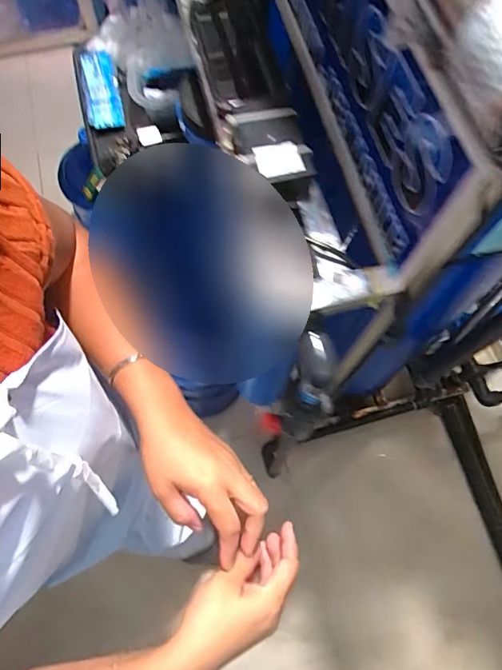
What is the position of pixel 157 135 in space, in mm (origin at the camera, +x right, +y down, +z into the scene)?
(-157, -334, 780)

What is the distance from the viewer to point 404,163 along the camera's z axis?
0.375 m

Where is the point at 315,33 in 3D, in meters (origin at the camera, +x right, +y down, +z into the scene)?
(0.071, -0.335, 0.517)

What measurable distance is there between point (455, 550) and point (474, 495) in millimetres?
172

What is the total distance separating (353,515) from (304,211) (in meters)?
1.235

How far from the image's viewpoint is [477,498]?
140.9 centimetres

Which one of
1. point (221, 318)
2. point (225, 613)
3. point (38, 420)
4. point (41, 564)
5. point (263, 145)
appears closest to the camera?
point (38, 420)

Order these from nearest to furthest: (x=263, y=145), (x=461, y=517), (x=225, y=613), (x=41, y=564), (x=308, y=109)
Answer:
(x=41, y=564)
(x=225, y=613)
(x=263, y=145)
(x=308, y=109)
(x=461, y=517)

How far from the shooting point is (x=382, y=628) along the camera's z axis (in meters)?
1.291

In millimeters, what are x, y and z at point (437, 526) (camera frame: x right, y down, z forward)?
(562, 576, 1401)

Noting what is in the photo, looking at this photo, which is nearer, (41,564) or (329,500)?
(41,564)

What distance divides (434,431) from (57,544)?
1.347 m

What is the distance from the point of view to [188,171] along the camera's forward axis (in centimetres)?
77.2

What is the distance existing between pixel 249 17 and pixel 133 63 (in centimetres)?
20.9

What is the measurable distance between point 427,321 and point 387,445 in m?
0.798

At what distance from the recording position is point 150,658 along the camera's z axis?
36.1cm

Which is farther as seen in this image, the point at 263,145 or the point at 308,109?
the point at 308,109

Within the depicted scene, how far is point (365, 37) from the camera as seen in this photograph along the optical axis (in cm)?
39.8

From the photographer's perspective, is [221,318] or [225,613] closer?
[225,613]

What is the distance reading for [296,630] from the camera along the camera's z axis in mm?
1262

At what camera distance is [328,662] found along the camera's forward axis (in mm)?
1260

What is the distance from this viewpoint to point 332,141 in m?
0.521

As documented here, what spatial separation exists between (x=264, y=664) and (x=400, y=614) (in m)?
0.403
